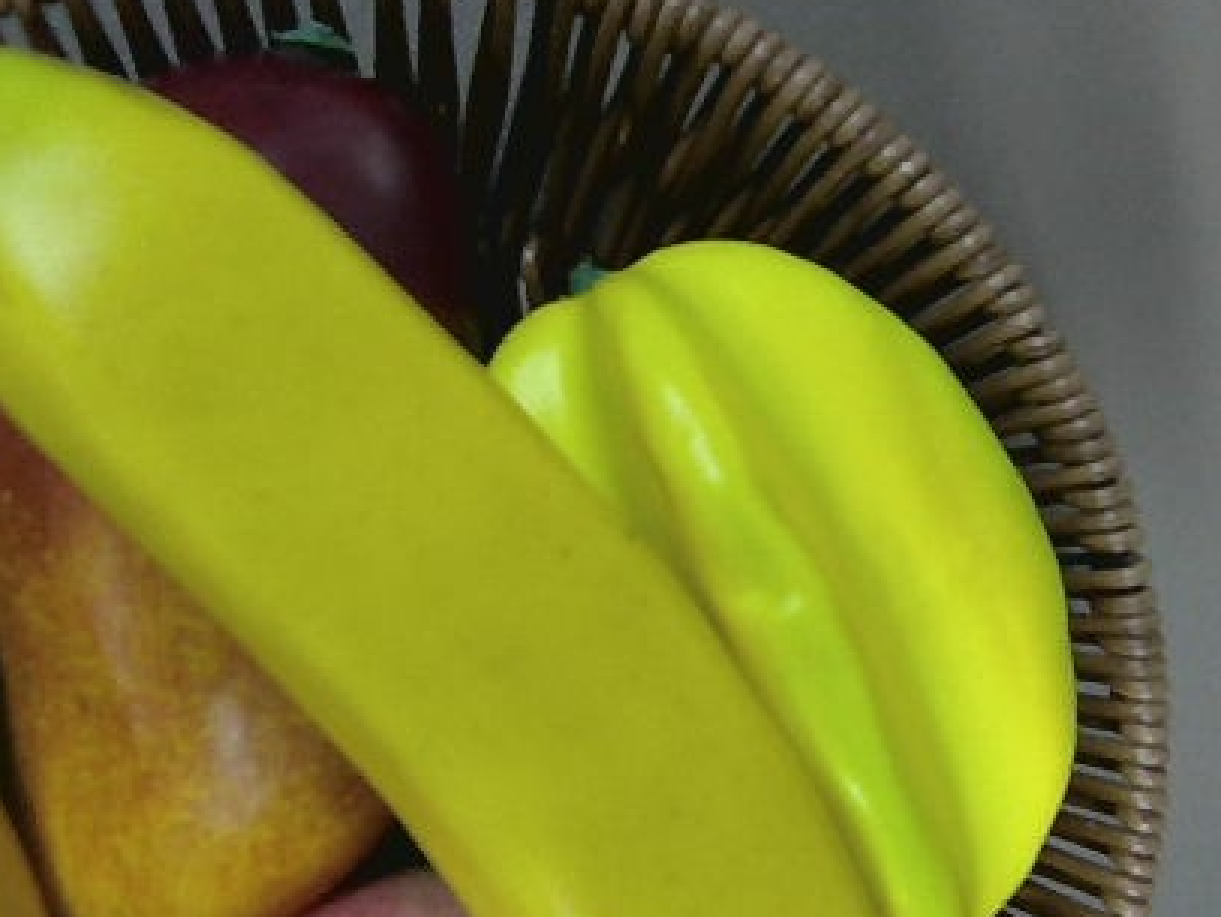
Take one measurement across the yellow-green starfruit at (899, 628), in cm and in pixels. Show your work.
Actual size ≈ 9.4 cm
Edges: (644, 259), (1046, 841)
Apparent size = sqrt((1046 - 644)^2 + (841 - 259)^2) = 707 px
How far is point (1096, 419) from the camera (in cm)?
19.0
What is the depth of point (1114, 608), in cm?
19.3
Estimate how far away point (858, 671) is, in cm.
15.7
